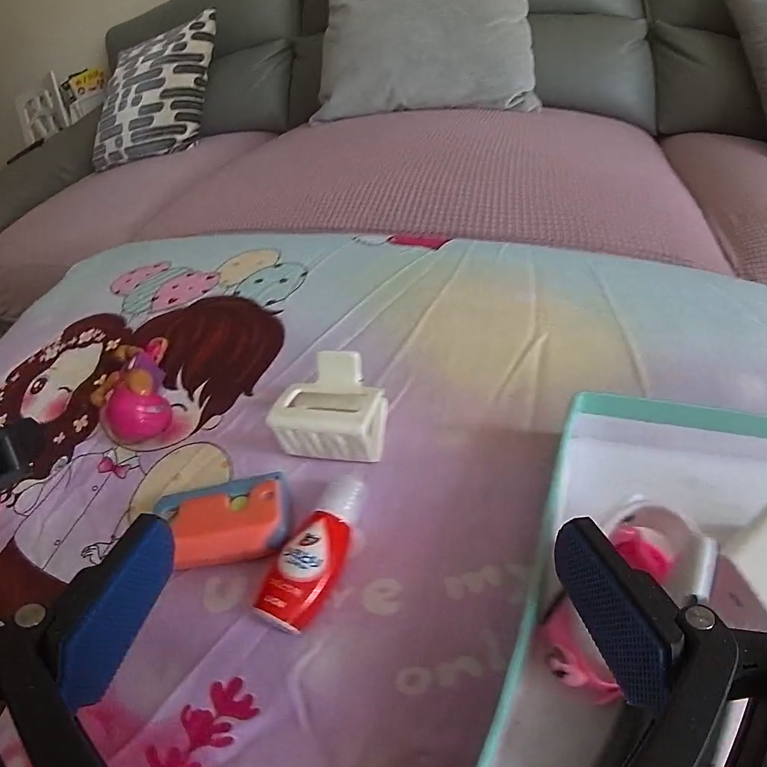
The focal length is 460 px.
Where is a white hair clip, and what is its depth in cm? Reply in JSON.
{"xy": [330, 418], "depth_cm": 20.8}
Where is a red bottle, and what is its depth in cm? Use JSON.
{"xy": [307, 559], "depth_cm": 17.5}
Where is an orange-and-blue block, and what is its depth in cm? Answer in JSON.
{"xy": [228, 517], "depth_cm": 19.3}
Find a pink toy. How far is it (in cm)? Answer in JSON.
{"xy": [136, 414], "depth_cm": 24.3}
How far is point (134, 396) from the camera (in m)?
0.244
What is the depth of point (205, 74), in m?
0.863
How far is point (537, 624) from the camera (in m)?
0.140
